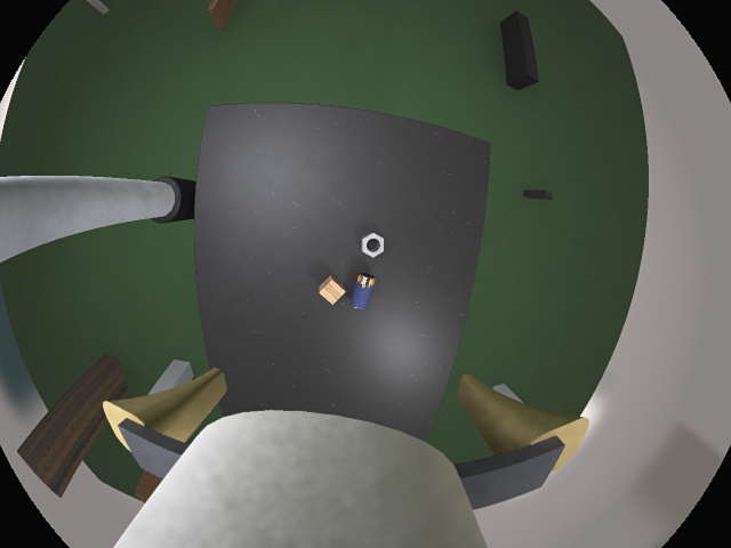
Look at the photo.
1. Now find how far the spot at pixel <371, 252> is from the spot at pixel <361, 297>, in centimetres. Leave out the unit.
8.2
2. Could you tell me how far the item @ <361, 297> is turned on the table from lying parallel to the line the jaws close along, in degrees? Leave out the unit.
75
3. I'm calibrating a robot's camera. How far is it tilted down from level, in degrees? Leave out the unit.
72
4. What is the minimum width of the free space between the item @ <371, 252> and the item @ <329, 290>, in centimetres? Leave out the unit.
7.1
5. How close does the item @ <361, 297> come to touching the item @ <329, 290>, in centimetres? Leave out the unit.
1.8
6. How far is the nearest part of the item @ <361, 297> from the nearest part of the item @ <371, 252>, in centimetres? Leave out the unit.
3.5
